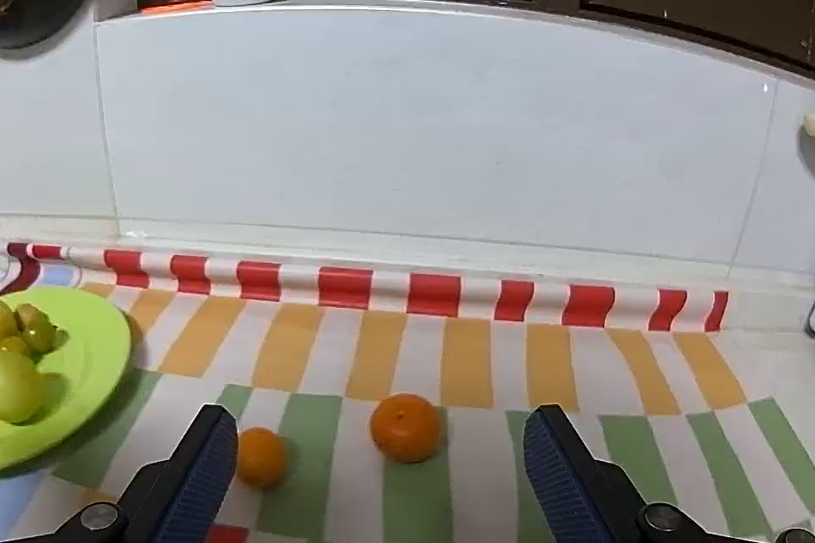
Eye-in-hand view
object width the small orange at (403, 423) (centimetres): 4
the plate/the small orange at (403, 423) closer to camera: small orange
